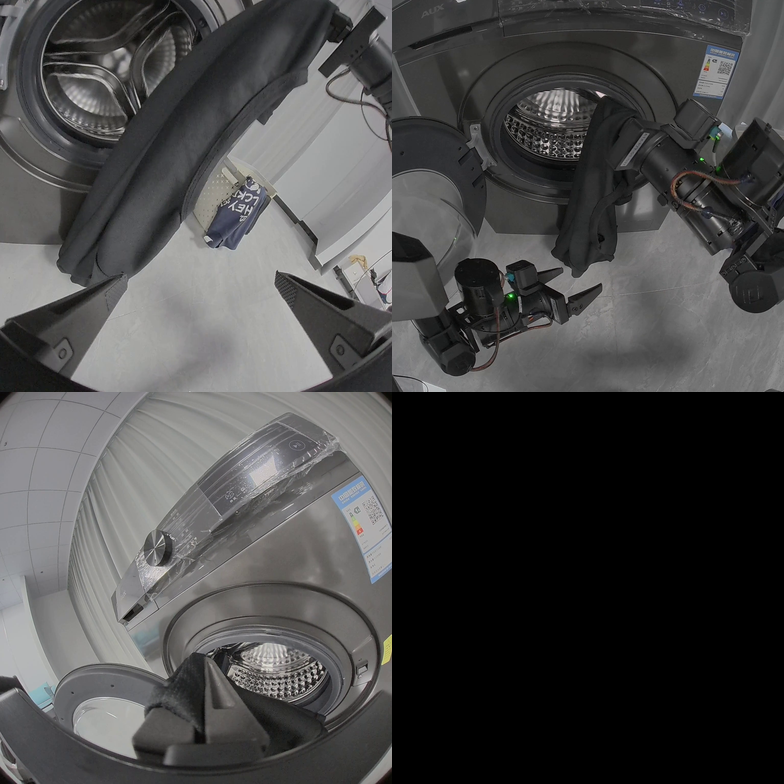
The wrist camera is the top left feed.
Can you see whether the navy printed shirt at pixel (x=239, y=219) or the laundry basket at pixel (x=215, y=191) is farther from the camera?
laundry basket

